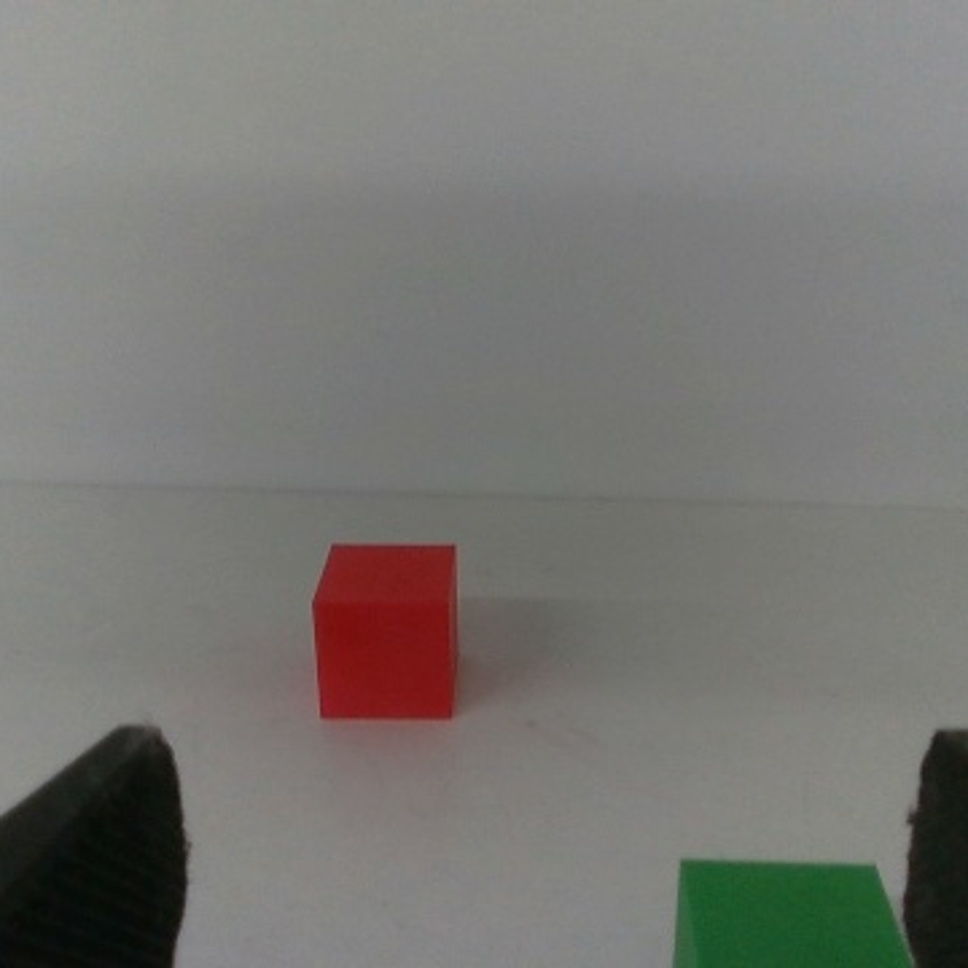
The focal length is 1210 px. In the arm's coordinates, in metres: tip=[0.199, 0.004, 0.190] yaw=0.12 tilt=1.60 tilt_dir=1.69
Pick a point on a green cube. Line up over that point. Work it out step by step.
Green cube: pixel (783, 912)
Going straight down, the gripper lands: below the image
Offset right in the image ≈ 0.060 m
Offset up in the image ≈ 0.134 m
Image right, in the arm's axes = (cos(yaw), sin(yaw)) = (cos(0.12), sin(0.12)) = (0.993, 0.120)
Image up, in the arm's axes = (-sin(yaw), cos(yaw)) = (-0.120, 0.993)
Move = offset right · image right + offset up · image up = 0.060 · (0.993, 0.120) + 0.134 · (-0.120, 0.993) = (0.043, 0.140) m
New position = tip + move = (0.199, 0.004) + (0.043, 0.140) = (0.242, 0.144) m
Length of the move = √(0.043² + 0.140²) = 0.146 m
Lined up before moving (within 0.02 m)? 0.146 ≥ 0.02, so no
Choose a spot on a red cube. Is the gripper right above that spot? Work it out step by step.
Red cube: pixel (385, 633)
Going straight down, the gripper lands: below the image
Offset right in the image ≈ -0.045 m
Offset up in the image ≈ 0.296 m
Image right, in the arm's axes = (cos(yaw), sin(yaw)) = (cos(0.12), sin(0.12)) = (0.993, 0.120)
Image up, in the arm's axes = (-sin(yaw), cos(yaw)) = (-0.120, 0.993)
Move = offset right · image right + offset up · image up = -0.045 · (0.993, 0.120) + 0.296 · (-0.120, 0.993) = (-0.080, 0.289) m
New position = tip + move = (0.199, 0.004) + (-0.080, 0.289) = (0.119, 0.293) m
Length of the move = √((-0.080)² + 0.289²) = 0.300 m
Lined up (within 0.02 m)? 0.300 ≥ 0.02, so no
